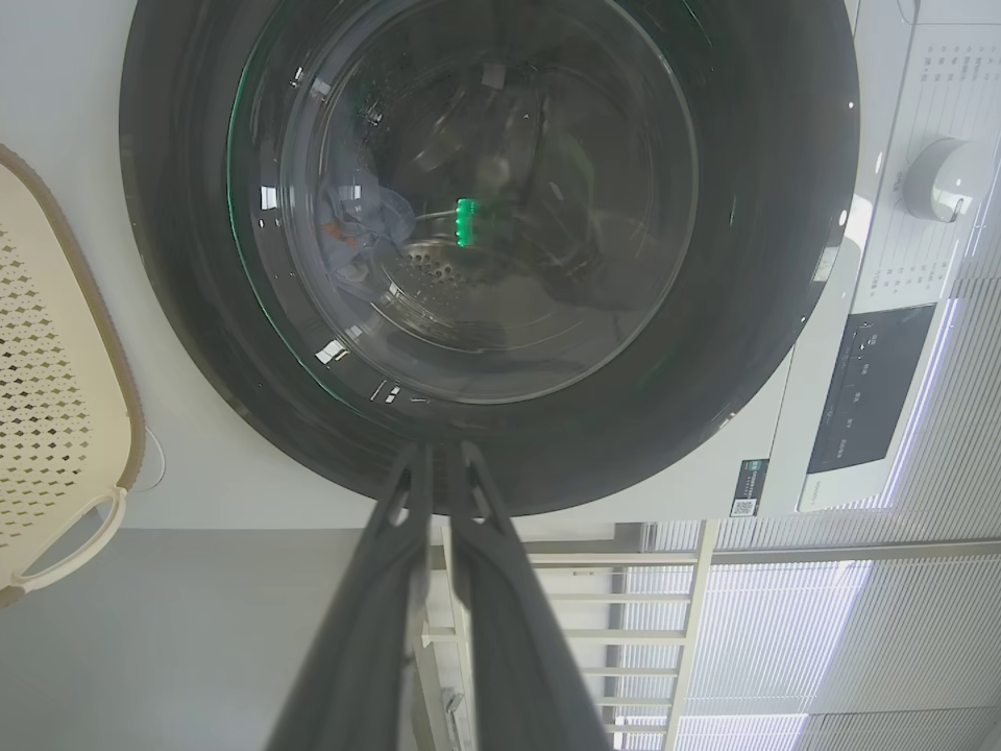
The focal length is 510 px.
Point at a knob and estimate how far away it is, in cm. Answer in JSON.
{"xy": [947, 178], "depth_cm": 36.2}
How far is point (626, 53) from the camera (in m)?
0.339
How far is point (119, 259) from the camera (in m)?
0.428
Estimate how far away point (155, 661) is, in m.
0.693
